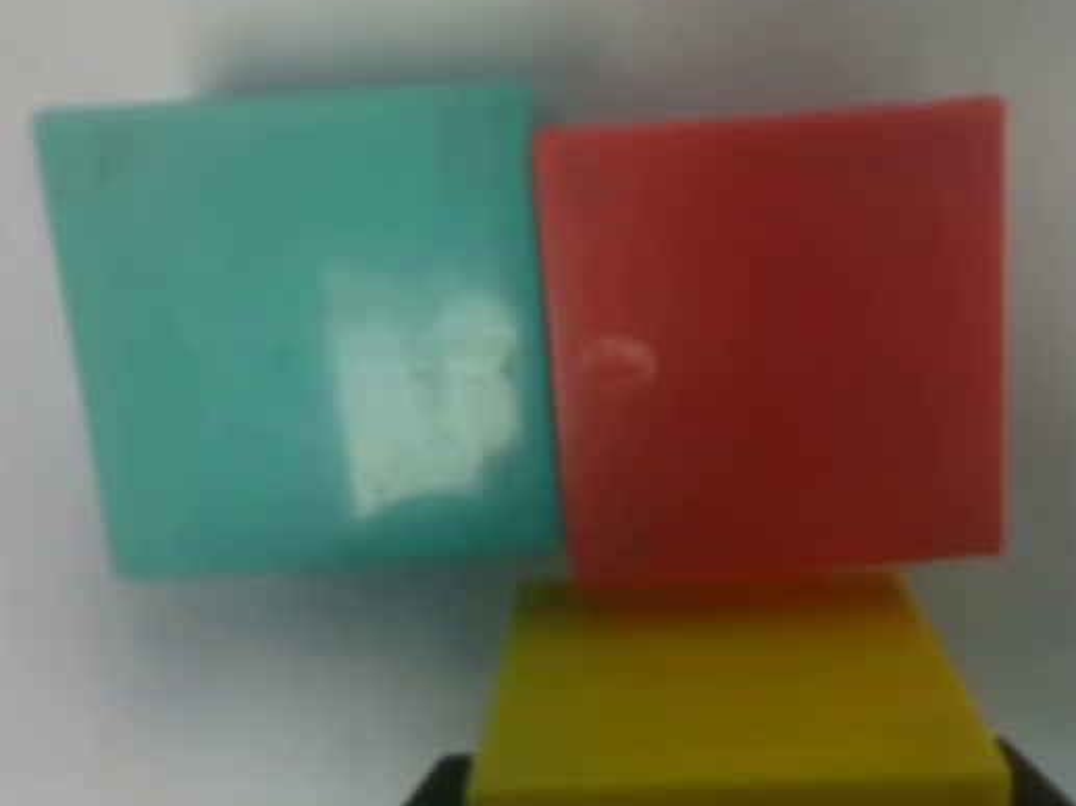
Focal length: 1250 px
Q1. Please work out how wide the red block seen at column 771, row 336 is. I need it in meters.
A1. 0.038 meters

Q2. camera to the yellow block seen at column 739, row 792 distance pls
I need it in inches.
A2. 3.8 inches

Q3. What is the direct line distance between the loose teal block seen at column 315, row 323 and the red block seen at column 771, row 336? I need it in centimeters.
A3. 4.0 centimeters

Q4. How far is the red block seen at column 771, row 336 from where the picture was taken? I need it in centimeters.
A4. 10.6 centimeters

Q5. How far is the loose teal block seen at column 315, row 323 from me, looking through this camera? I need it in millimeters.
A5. 109 millimeters

